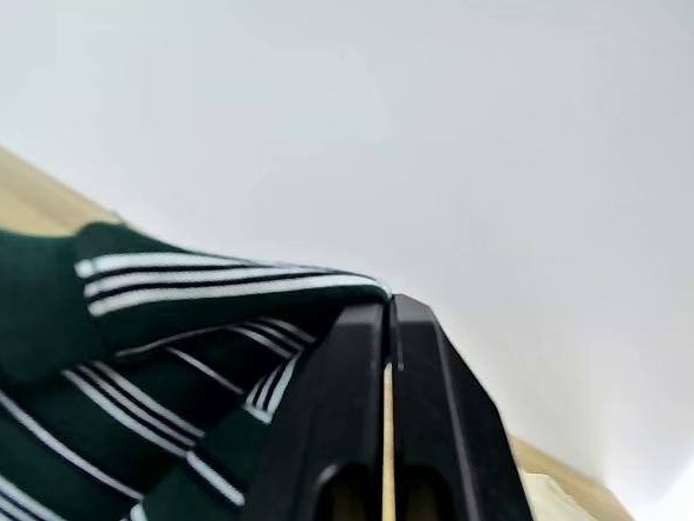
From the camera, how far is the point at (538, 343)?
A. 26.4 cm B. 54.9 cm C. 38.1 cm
B
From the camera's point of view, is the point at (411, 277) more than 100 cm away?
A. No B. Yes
A
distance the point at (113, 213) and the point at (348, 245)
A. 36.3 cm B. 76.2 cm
A
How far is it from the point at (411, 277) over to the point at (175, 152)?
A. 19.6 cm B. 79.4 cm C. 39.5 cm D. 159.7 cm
C
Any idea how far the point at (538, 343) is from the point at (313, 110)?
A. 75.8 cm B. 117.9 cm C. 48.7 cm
C
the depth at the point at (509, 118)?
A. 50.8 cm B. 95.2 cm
A
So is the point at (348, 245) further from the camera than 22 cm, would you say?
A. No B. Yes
B
